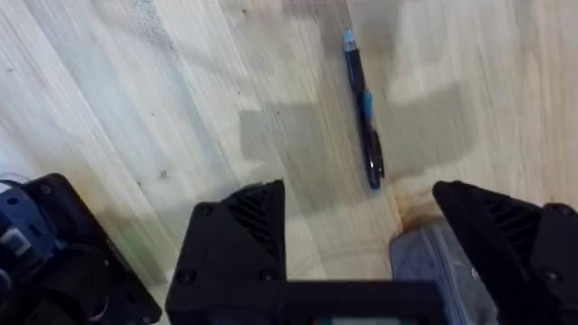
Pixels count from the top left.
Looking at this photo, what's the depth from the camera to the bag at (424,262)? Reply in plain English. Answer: Estimated at 29.8cm.
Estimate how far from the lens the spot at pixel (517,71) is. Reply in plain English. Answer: It's about 27.3cm away.
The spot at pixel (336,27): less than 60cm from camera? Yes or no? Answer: yes
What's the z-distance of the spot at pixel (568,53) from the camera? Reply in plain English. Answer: The camera is 26.7cm from the spot at pixel (568,53).
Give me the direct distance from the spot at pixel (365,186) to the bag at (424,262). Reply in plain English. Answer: ~8.6cm
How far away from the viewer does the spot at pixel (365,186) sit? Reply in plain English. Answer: 31.6cm.
